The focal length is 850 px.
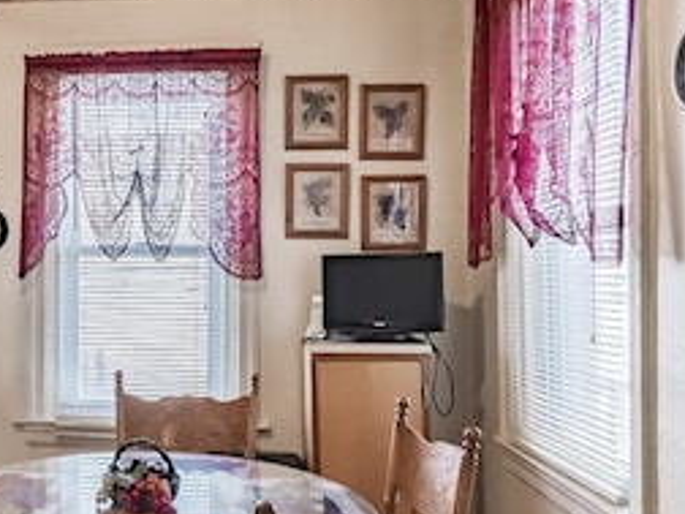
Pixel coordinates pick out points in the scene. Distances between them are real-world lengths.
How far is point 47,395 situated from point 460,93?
2.16 meters

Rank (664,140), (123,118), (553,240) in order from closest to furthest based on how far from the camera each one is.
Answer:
(664,140) < (553,240) < (123,118)

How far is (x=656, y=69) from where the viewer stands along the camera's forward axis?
2.20 meters

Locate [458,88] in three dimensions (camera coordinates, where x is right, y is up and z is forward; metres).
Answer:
(0.44, 0.70, 3.74)

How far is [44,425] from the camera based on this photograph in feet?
11.5

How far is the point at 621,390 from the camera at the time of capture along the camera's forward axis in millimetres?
2446

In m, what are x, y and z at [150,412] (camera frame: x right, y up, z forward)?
(-0.65, -0.53, 2.84)

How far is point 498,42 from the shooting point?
3159mm

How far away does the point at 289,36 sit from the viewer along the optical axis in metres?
3.65

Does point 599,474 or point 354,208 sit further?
point 354,208

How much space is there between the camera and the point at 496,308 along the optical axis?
344cm

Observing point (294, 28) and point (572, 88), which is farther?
point (294, 28)

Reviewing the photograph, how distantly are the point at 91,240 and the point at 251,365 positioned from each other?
0.87 metres

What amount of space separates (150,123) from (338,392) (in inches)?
53.5

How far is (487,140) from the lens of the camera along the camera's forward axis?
3.24 metres

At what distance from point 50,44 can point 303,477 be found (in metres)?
2.23

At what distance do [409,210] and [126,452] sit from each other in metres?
1.95

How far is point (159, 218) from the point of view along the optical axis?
3.53m

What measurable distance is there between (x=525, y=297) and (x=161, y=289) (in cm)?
143

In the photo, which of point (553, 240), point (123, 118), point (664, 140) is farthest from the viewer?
point (123, 118)

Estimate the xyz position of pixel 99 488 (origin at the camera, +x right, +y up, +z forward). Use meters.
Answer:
(-0.61, -0.59, 2.07)

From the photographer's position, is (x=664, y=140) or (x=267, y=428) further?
(x=267, y=428)

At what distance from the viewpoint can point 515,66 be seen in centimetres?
299
